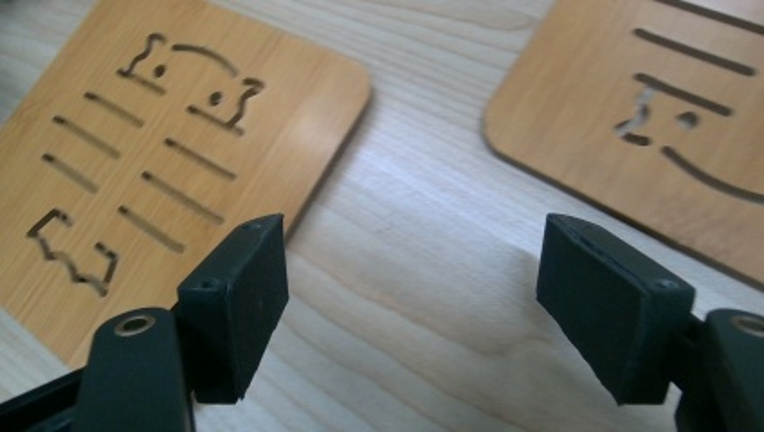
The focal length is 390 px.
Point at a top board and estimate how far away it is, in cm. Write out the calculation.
Pixel: (173, 134)
Endpoints: (30, 329), (262, 26)
Size in pixels = √((262 − 30)² + (329 − 26)²) = 382 px
Physical size ≈ 13.8 cm
Depth = focal length × physical size / size in pixels = 390 × 13.8 / 382 = 14.1 cm
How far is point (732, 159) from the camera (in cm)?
11.4
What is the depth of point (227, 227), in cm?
13.1
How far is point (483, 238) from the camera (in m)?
0.12
